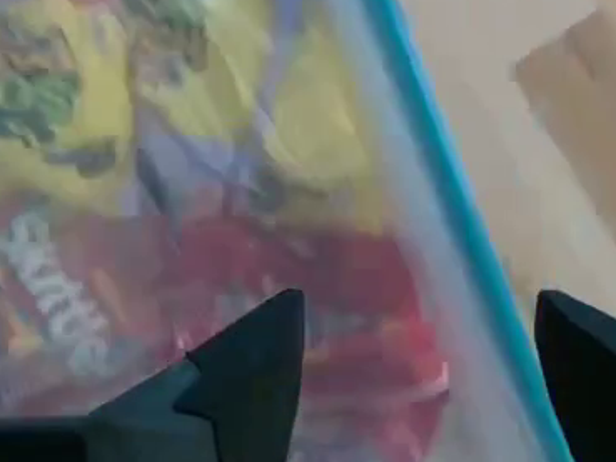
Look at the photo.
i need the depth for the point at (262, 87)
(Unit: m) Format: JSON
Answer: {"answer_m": 0.201}
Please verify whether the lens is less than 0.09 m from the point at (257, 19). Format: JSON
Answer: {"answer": false}
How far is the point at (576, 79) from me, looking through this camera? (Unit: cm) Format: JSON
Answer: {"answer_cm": 19.4}
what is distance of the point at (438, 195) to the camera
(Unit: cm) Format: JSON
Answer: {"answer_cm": 19.8}
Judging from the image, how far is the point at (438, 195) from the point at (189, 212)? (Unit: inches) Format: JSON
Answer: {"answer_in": 3.6}
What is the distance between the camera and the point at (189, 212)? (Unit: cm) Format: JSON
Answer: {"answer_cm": 20.3}
